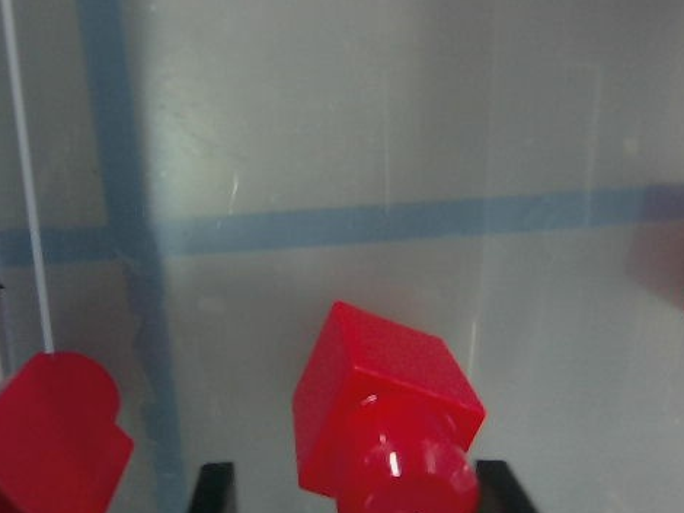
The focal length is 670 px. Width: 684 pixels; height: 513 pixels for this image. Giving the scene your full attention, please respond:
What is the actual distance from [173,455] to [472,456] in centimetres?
8.3

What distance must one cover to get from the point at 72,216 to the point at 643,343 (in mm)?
154

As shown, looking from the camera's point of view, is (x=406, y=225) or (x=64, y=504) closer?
(x=64, y=504)

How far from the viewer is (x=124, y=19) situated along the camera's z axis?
15.1cm

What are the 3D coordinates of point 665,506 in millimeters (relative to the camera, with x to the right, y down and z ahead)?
(95, 73, 204)

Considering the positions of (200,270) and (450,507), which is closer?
(450,507)

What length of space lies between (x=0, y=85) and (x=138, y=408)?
0.088 metres

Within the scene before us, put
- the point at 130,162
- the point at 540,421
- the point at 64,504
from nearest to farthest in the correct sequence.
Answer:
the point at 64,504 < the point at 130,162 < the point at 540,421

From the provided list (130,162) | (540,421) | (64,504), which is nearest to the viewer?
(64,504)

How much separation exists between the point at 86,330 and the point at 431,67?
10.8 centimetres

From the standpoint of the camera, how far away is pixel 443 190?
17.1 centimetres

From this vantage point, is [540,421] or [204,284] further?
[540,421]

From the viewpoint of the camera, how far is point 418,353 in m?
0.159

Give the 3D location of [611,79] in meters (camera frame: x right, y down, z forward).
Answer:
(0.065, -0.043, 0.167)

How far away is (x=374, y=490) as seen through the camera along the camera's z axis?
0.409 feet

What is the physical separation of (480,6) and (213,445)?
131 mm

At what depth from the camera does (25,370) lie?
0.462 ft

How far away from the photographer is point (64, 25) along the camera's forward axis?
5.90 inches

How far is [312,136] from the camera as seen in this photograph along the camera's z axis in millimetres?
163

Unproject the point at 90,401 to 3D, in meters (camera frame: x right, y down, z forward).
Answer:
(-0.057, 0.033, 0.151)

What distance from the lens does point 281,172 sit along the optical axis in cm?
16.5

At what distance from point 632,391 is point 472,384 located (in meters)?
0.045

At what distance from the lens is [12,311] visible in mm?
166
